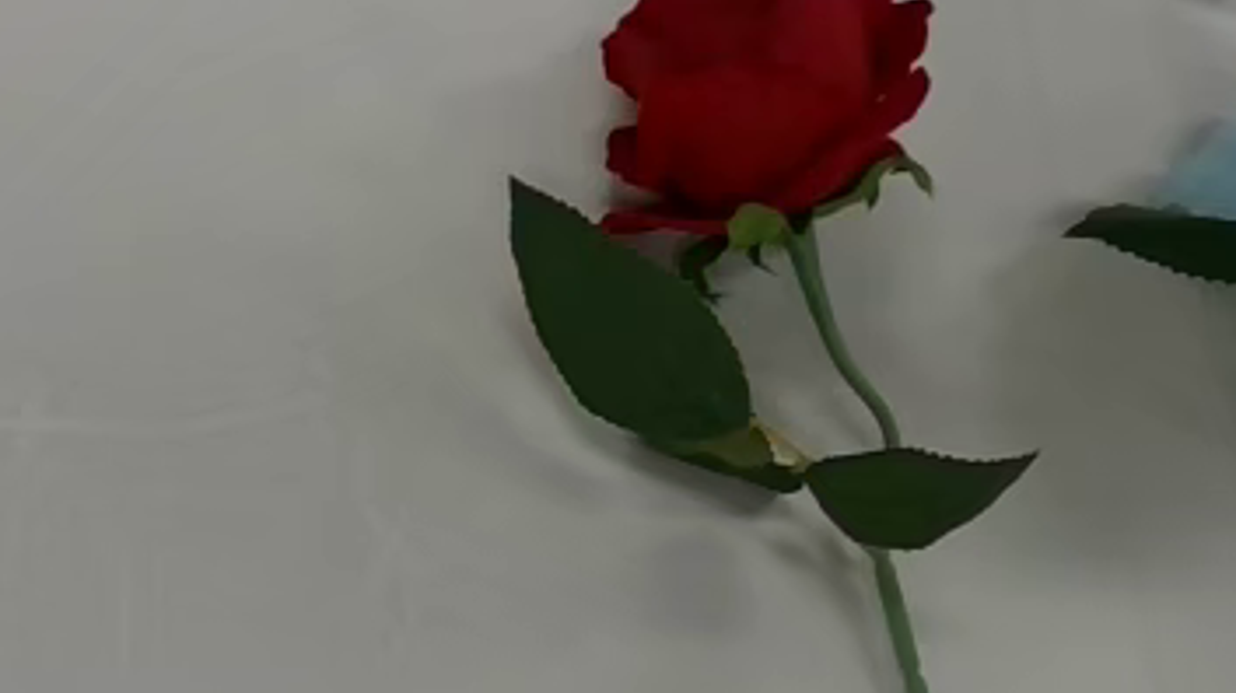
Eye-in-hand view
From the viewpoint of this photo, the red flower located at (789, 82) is 0.305 m away.
